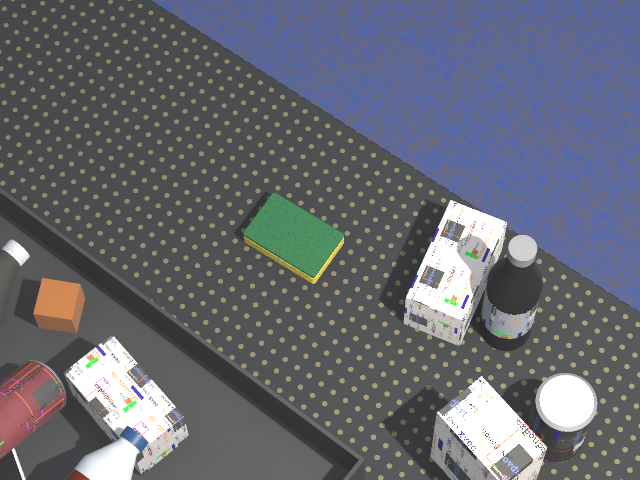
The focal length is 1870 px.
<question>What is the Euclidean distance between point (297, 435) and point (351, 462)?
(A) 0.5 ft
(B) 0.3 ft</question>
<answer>(B) 0.3 ft</answer>
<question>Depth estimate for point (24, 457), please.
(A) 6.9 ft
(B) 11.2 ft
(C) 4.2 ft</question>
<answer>(A) 6.9 ft</answer>
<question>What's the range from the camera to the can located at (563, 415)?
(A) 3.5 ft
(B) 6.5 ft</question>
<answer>(B) 6.5 ft</answer>
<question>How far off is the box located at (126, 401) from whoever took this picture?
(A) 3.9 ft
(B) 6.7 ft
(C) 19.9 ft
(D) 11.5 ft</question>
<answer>(B) 6.7 ft</answer>
